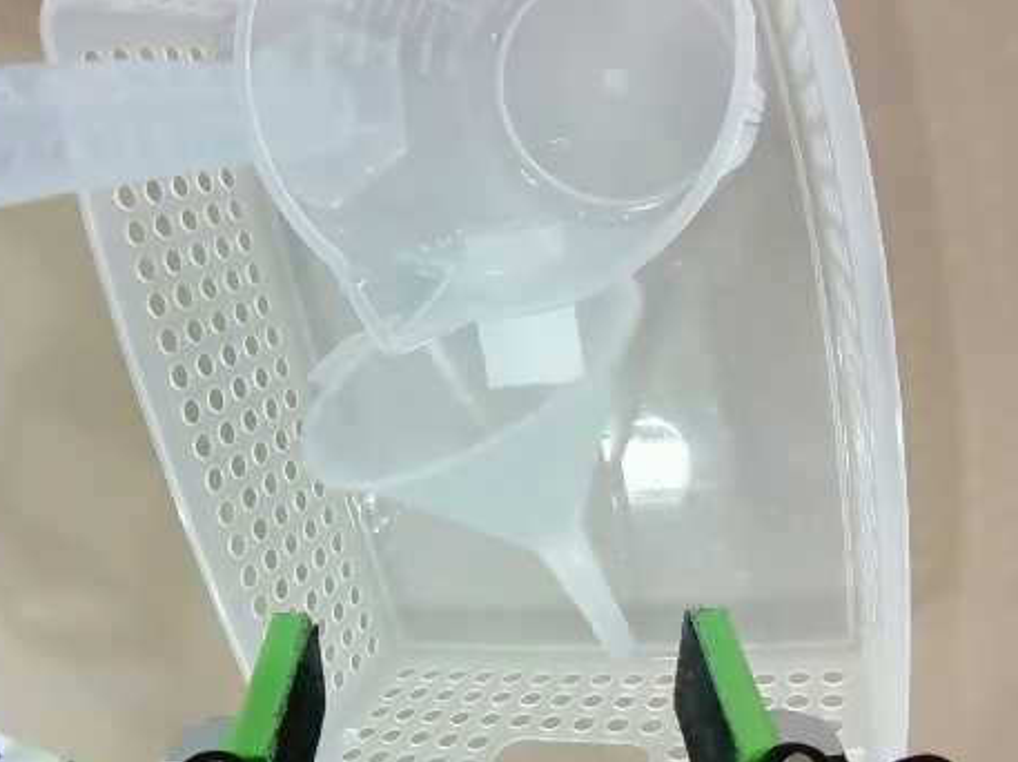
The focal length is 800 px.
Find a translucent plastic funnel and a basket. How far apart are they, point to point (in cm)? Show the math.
Translucent plastic funnel: pixel (415, 426), depth ≈ 29.7 cm
Basket: pixel (480, 709), depth ≈ 29.1 cm
Gap across the image ≈ 10.9 cm
Depth gap = 29.7 - 29.1 = 0.6 cm
Straight-line distance = √(gap across the image² + depth gap²) = √(10.9² + 0.6²) = 10.9 cm
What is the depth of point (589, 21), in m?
0.224
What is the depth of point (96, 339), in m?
0.347
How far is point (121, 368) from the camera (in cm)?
34.8
